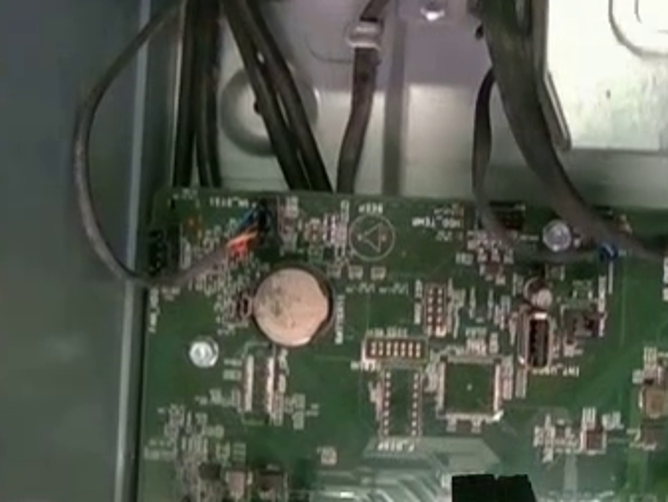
Operator: What's the z-distance of pixel <563, 427> from the camera in millimeters?
Robot: 212 mm
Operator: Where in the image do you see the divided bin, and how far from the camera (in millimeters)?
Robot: Not in this picture
Operator: Give the pixel coordinates of the motherboard.
Robot: <452, 391>
Operator: I'd like the distance from the camera to pixel <518, 348>. [millimeters]
Robot: 212 mm
